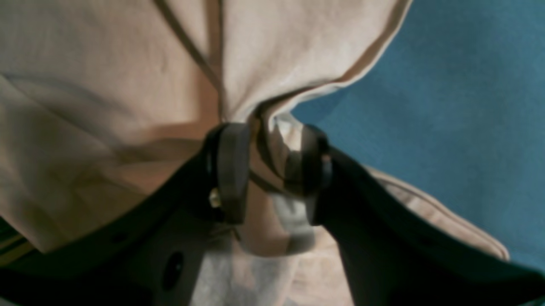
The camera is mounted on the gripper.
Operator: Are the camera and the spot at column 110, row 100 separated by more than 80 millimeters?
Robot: Yes.
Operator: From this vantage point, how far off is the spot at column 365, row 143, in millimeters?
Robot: Close to 146 millimeters.
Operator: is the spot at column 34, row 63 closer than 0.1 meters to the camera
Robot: No.
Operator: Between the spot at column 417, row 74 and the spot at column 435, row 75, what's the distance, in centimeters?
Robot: I'd say 1.0 centimeters.
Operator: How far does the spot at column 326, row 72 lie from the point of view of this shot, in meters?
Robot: It's about 0.129 meters away.
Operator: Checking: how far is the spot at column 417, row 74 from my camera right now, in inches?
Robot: Roughly 5.3 inches from the viewpoint.
